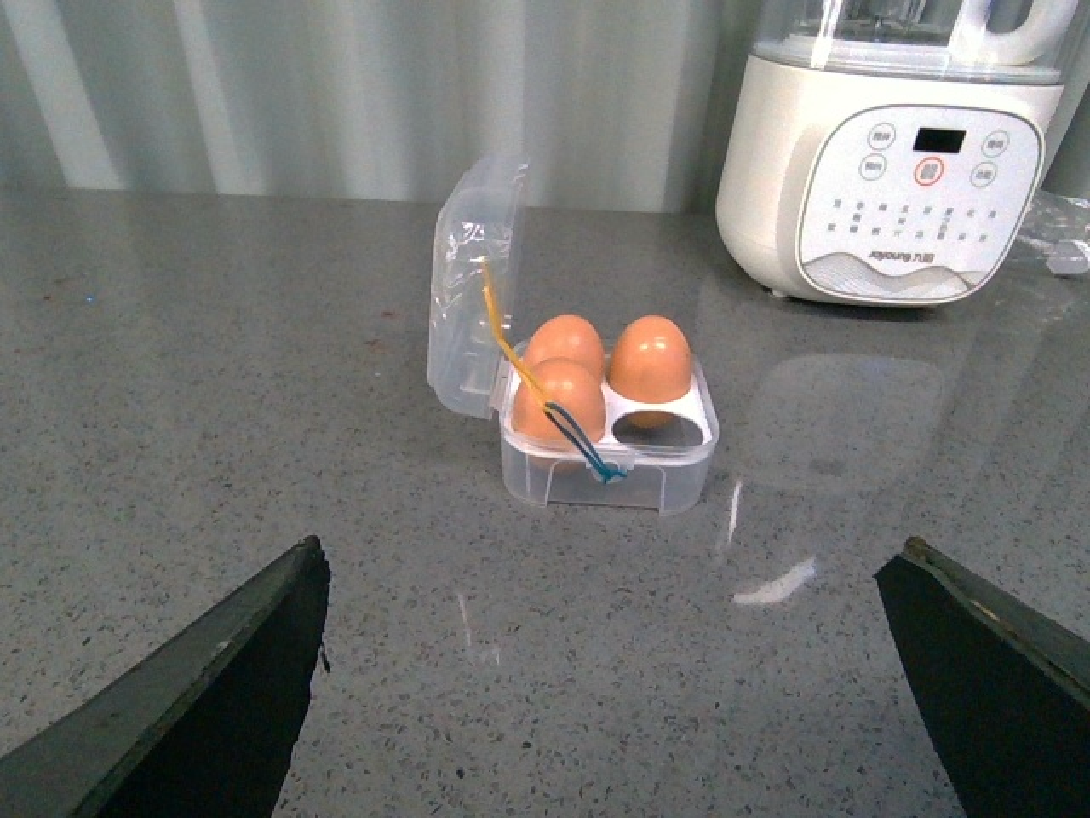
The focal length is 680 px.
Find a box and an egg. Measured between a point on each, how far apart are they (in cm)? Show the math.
Box: pixel (665, 460), depth ~ 29.1 cm
Egg: pixel (566, 336), depth ~ 32.9 cm
Gap in the image plane ~ 7.1 cm
Depth gap = 32.9 - 29.1 = 3.8 cm
Distance = sqrt(gap in the image plane**2 + depth gap**2) = sqrt(7.1**2 + 3.8**2) = 8.1 cm
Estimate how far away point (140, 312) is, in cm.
46.6
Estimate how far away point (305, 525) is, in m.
0.293
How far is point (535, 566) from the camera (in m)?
0.279
